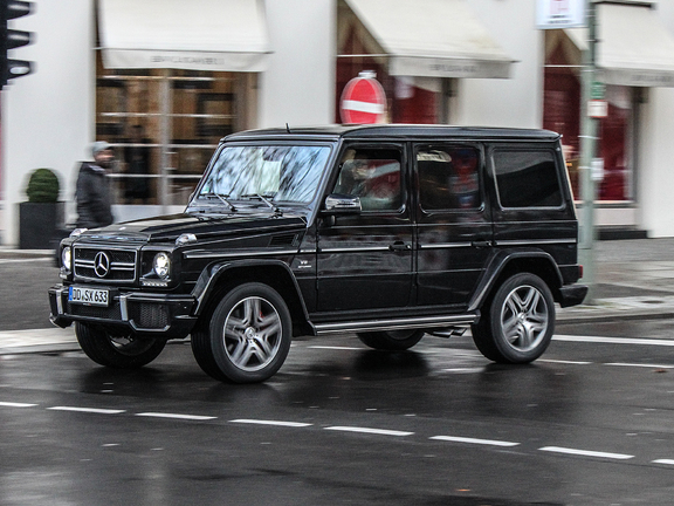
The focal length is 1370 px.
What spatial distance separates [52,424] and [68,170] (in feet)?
42.7

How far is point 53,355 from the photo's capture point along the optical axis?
11572 millimetres

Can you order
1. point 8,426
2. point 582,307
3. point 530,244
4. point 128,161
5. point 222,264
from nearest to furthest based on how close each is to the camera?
point 8,426, point 222,264, point 530,244, point 582,307, point 128,161

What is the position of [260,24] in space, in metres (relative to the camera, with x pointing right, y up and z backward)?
(-1.18, 3.52, -21.11)

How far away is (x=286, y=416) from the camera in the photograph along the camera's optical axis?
27.7ft

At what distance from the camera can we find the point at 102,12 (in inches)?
803

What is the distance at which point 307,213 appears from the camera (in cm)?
1004

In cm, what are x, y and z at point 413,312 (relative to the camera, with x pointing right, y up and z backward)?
(60, -46, -1066)

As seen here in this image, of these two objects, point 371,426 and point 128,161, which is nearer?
point 371,426

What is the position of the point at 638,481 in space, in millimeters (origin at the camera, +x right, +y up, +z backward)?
(1460, -1108, -6651)

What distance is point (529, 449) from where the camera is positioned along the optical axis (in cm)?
745

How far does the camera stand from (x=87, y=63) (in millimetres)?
20910

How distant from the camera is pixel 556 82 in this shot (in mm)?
24278

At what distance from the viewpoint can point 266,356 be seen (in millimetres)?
9813

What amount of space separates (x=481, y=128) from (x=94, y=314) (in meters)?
3.57

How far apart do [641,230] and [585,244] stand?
30.4 feet

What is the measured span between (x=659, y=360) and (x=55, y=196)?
35.1 feet

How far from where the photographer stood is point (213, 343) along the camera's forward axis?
9.48m

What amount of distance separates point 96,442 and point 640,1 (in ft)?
64.3

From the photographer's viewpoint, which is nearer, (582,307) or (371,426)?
(371,426)

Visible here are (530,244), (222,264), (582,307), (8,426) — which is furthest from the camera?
(582,307)

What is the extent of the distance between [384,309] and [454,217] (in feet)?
3.26

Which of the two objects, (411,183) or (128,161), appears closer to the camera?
(411,183)
